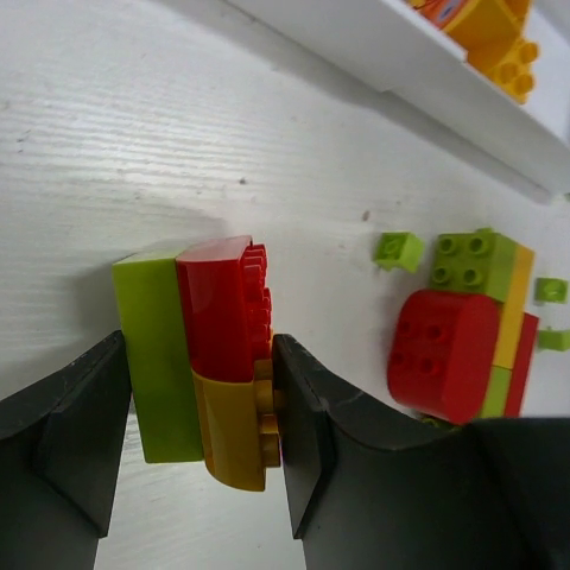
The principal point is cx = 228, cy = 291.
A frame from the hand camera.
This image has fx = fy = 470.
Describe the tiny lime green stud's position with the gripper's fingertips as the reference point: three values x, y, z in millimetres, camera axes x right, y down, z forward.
(86, -36, 68)
